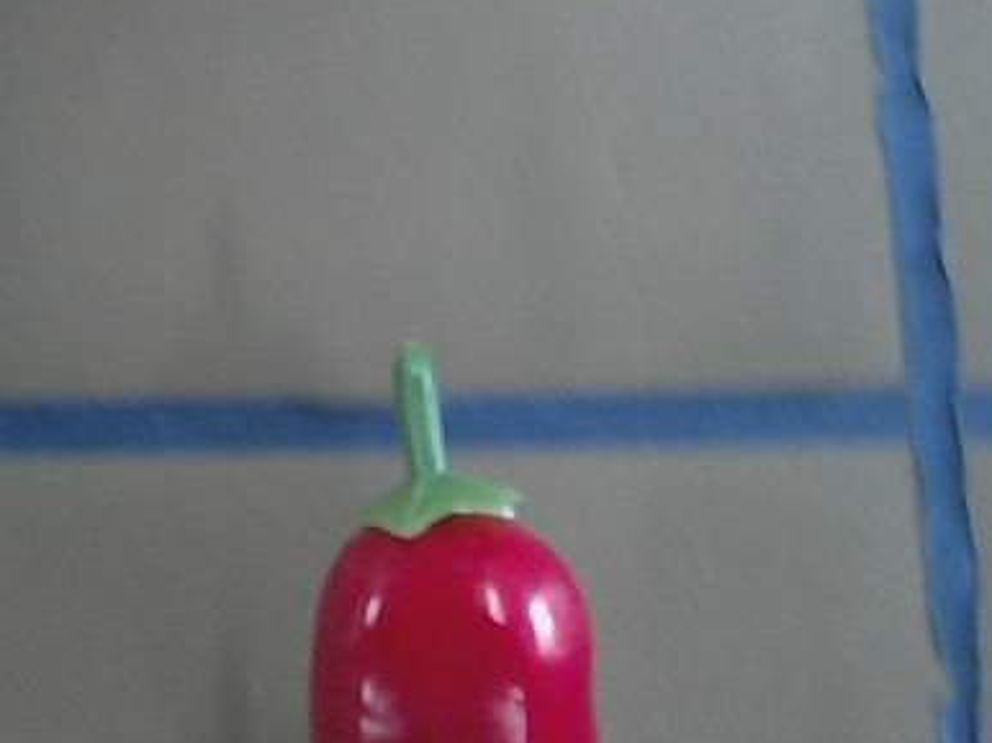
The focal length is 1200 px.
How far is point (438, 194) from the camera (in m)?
0.21
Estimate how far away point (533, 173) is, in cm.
21.5
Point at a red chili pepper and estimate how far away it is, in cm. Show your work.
Pixel: (453, 641)
Opposite edges: (314, 672), (589, 672)
Size in the image = 589 - 314 = 275 px
True size ~ 3.7 cm
Depth = focal length * true size / size in the image = 1200 * 3.7 / 275 = 16.1 cm
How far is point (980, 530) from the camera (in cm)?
20.7
